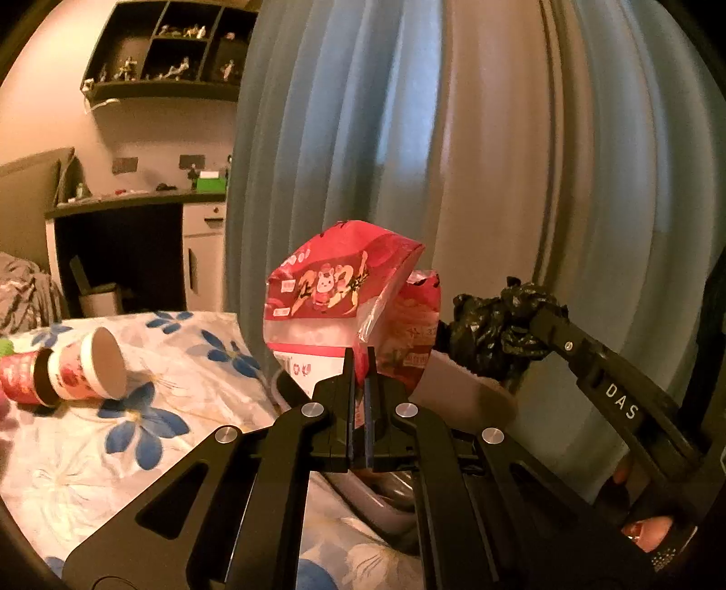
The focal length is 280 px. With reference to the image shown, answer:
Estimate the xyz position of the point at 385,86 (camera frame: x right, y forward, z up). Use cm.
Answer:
(5.9, 50.7, 46.4)

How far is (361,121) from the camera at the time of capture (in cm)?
52.7

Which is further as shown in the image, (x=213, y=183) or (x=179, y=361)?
(x=213, y=183)

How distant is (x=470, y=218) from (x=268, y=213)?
623mm

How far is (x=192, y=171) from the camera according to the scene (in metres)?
1.336

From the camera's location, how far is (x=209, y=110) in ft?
4.188

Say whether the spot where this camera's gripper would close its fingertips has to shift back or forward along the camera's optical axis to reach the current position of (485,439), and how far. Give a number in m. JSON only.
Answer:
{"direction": "back", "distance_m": 0.067}

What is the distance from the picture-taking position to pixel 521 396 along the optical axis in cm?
43.2

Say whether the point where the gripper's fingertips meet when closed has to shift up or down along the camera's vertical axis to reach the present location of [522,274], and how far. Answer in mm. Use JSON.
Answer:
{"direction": "up", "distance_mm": 54}

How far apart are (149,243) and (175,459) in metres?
1.292

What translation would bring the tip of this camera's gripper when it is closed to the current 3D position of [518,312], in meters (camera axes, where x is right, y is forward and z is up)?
(0.104, 0.030, 0.019)

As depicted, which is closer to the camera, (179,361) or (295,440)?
(295,440)

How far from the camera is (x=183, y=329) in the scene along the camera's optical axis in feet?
1.127

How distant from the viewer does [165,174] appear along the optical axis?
1.268m

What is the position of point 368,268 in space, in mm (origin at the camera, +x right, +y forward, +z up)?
(4, 135, 10)

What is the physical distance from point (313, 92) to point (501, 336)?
2.321 ft

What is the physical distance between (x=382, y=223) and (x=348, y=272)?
45.8cm

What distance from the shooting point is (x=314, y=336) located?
0.140 m

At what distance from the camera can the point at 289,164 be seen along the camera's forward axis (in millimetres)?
691

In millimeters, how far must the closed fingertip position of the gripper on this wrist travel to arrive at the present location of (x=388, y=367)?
23

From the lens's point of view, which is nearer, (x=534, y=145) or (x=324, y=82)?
(x=534, y=145)

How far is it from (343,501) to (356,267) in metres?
0.210

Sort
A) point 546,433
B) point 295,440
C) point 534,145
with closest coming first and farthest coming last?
point 295,440 < point 534,145 < point 546,433

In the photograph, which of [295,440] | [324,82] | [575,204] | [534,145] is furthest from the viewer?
[324,82]

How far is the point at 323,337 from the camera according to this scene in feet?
0.446

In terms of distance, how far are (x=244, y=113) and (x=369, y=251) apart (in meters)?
1.181

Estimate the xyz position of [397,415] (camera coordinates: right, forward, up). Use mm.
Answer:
(11, 77, -38)
